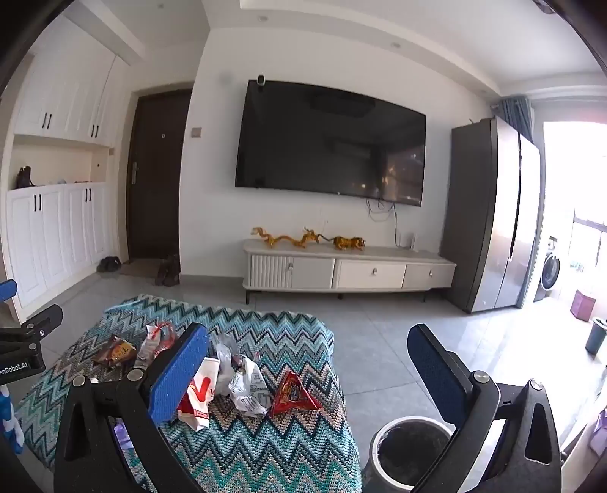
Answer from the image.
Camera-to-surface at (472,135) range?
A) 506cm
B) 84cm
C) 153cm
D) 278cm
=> C
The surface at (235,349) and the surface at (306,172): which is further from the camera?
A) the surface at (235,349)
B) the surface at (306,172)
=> B
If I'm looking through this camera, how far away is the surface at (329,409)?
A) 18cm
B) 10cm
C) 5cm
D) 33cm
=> D
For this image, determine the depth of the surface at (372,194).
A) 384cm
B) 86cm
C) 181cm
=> C
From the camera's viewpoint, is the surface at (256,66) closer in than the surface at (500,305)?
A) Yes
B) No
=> A
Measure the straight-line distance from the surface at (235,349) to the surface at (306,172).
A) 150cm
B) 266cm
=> A
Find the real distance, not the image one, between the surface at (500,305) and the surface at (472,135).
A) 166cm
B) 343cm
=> A
